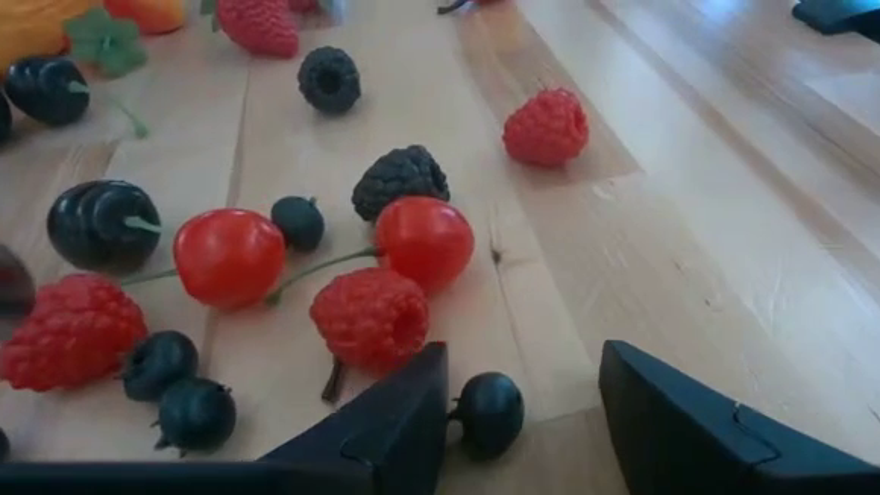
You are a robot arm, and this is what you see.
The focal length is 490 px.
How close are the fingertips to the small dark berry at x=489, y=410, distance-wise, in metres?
0.019 metres
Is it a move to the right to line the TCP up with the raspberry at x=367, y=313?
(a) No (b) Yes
(a)
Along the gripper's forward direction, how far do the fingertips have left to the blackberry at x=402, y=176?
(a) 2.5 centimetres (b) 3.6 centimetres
(b)
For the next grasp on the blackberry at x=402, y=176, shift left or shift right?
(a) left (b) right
(a)
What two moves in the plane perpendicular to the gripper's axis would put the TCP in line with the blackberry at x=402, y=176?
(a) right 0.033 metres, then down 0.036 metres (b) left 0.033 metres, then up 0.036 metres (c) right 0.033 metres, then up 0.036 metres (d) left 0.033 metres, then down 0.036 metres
(b)
